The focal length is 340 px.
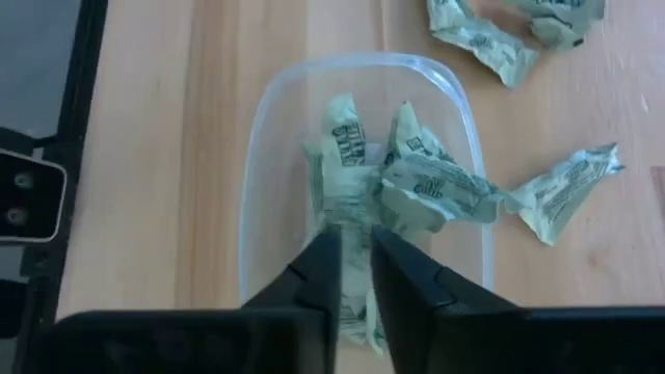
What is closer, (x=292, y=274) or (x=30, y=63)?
(x=292, y=274)

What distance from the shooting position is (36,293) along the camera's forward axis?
0.19 m

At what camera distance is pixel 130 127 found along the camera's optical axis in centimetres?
20.9

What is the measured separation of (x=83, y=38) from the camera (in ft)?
0.75

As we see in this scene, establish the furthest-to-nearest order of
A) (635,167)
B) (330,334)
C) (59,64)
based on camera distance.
(59,64) → (635,167) → (330,334)

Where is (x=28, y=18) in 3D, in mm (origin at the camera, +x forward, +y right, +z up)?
(239, -214, 119)

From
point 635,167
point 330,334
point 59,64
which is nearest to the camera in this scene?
point 330,334

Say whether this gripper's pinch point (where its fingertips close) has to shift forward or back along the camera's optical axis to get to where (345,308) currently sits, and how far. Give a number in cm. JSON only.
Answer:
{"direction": "forward", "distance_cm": 3.0}

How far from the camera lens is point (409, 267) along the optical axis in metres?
0.08

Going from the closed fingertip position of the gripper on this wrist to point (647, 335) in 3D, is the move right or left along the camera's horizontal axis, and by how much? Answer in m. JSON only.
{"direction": "right", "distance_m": 0.023}

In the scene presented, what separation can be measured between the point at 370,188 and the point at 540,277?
9.8cm

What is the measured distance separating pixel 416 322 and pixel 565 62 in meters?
0.19

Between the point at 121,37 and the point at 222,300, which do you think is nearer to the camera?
the point at 222,300

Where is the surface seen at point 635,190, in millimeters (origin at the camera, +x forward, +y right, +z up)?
(169, 153, -3)

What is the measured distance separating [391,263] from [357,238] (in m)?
0.06

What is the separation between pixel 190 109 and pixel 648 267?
257 millimetres

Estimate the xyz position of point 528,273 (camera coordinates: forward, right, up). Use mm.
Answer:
(166, 97, -43)

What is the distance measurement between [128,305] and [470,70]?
0.23m

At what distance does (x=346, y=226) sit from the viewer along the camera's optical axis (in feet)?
0.48

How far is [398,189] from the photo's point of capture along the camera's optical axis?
13.4cm

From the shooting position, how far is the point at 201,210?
0.19 m

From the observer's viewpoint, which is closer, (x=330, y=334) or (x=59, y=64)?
(x=330, y=334)

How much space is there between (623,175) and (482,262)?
0.09 m

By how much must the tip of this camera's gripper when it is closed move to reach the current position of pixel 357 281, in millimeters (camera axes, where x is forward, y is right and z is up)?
(29, 1, -20)

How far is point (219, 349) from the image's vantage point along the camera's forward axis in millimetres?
35

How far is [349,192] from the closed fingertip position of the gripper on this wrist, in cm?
4.2

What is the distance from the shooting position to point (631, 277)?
0.526ft
